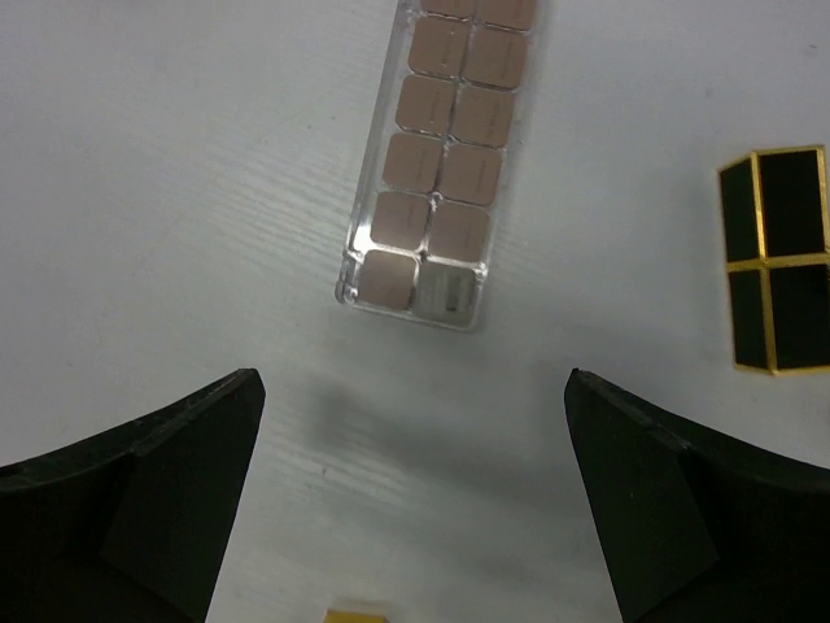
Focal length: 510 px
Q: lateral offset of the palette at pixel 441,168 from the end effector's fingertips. Right: 0.4 in.
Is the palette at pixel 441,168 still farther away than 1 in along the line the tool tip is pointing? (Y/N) Y.
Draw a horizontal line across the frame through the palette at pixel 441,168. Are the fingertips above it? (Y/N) N.
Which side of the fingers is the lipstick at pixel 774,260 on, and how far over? Right: 4.6 in.
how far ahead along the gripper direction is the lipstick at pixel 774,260 1.5 in.
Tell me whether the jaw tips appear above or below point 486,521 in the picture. Above.
